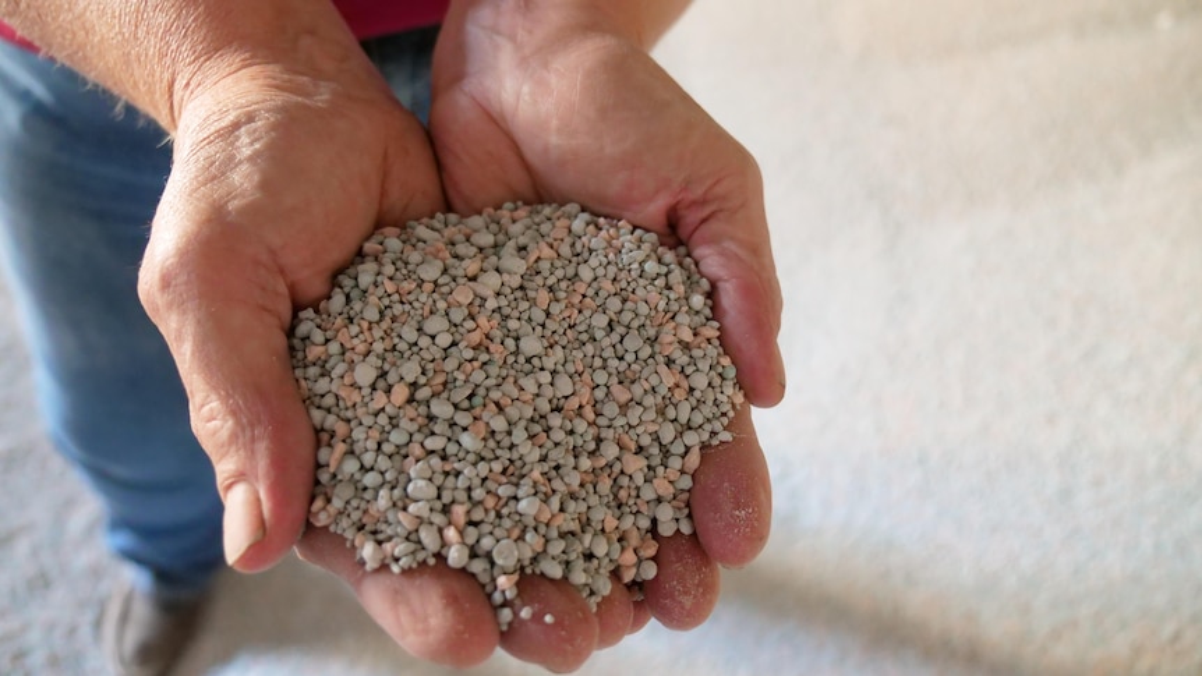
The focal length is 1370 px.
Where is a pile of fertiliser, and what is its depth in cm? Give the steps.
Location: (513, 396)
Endpoints: (313, 413), (735, 383)
Size in pixels = √((735 - 313)² + (413 - 383)²) = 423 px
True size ≈ 10.2 cm
Distance = focal length · true size / size in pixels = 1370 · 10.2 / 423 = 33.0 cm
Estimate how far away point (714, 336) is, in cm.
34.6
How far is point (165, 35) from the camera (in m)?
0.345
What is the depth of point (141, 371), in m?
0.417
